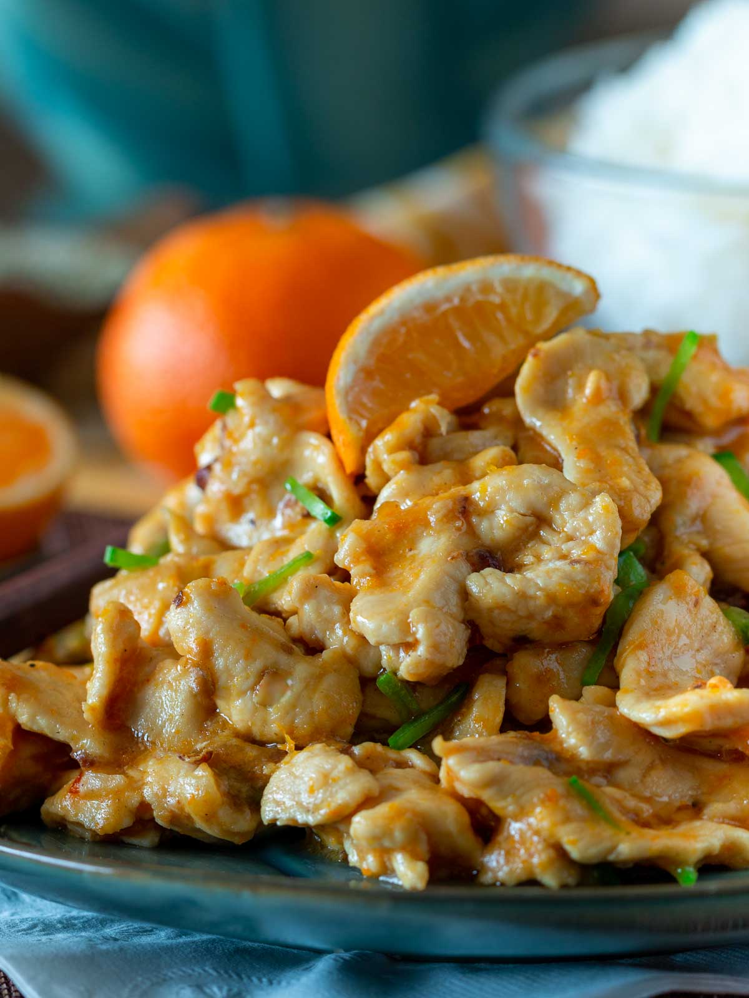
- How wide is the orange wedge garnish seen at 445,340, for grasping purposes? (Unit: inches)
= 1.0
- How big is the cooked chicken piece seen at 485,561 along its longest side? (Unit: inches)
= 1.8
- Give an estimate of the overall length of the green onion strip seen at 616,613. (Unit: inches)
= 0.9
